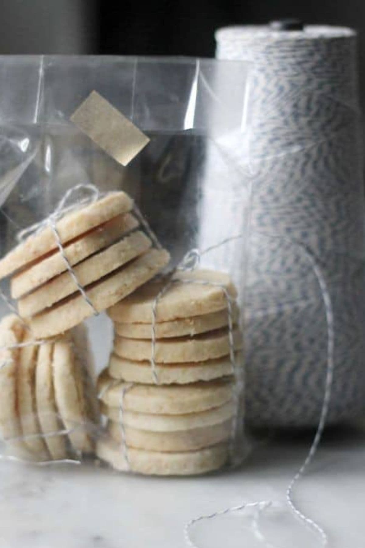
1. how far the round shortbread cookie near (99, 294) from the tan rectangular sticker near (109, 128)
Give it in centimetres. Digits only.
7.3
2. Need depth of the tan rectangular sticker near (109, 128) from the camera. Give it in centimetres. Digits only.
65.0
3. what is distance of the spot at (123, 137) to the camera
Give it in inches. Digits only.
25.7
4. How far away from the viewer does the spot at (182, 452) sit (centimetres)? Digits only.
65.2
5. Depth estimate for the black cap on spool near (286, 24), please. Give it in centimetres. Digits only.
69.0
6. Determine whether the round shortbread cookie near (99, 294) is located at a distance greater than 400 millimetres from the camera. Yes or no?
Yes
